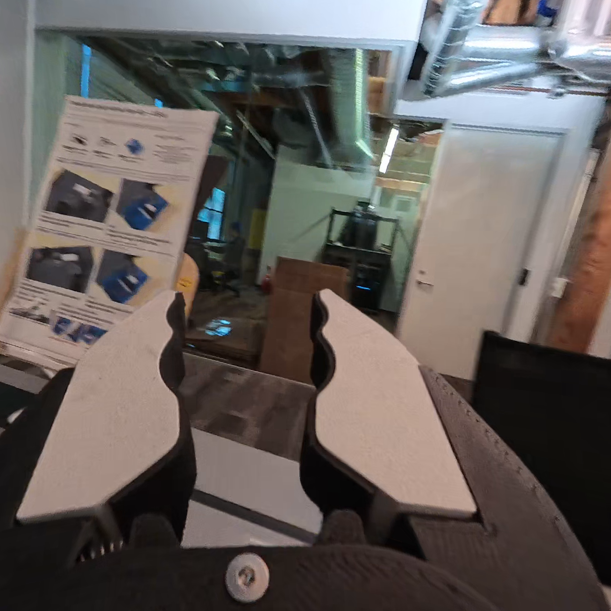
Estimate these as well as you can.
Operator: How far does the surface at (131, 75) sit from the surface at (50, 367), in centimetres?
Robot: Roughly 540.1 centimetres
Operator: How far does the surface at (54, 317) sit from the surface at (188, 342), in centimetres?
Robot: Roughly 279.1 centimetres
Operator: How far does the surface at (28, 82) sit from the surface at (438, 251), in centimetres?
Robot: Roughly 390.9 centimetres
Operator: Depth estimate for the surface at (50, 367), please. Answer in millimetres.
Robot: Roughly 519 millimetres
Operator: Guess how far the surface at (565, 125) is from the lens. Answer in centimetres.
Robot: Roughly 367.7 centimetres
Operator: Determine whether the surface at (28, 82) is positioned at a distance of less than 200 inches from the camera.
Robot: Yes
